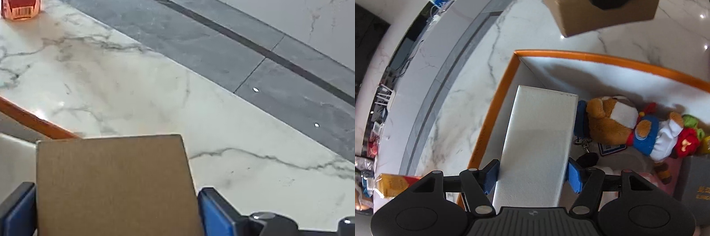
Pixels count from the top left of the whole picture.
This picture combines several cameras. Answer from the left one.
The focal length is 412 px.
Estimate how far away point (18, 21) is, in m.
0.641
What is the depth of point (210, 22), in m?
2.061
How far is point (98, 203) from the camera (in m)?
0.120
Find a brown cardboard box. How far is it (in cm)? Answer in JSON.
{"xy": [117, 210], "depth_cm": 11.9}
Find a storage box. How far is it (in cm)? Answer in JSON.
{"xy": [28, 119], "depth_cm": 32.9}
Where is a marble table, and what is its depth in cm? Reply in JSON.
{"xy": [127, 87], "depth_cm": 55.2}
